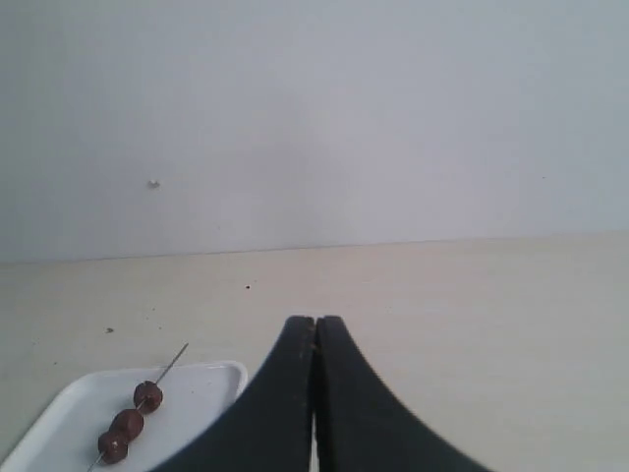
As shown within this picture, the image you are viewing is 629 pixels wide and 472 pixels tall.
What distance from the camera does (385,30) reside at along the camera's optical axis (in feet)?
1.906

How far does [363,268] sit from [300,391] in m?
0.550

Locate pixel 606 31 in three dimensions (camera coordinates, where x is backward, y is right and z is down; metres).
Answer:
(-0.537, 0.323, -0.204)

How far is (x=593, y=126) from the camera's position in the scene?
583 mm

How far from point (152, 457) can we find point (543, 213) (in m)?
0.535

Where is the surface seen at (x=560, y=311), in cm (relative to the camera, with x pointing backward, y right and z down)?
(-48.1, 24.4, 9.2)

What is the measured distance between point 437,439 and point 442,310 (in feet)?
1.521

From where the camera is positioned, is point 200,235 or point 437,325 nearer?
point 437,325

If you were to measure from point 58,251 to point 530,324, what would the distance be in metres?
0.747

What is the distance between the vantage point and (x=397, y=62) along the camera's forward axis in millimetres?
594

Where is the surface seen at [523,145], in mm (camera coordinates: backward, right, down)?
(-608, 262, -90)

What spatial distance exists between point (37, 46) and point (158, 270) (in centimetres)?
35.6

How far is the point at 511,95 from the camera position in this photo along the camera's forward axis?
586 millimetres

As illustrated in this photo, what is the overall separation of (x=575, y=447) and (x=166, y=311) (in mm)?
463

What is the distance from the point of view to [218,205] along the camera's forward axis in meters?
0.736

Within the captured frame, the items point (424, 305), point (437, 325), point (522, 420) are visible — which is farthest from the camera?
point (424, 305)

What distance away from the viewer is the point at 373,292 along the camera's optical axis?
56.9 cm

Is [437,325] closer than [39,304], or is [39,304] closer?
[437,325]

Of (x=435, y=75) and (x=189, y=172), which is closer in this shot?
(x=435, y=75)

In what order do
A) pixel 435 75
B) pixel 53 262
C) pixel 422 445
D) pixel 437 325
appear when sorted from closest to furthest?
pixel 422 445
pixel 437 325
pixel 435 75
pixel 53 262

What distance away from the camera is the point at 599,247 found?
584mm

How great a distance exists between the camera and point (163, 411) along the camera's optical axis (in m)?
0.439

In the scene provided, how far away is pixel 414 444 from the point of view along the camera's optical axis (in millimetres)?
67
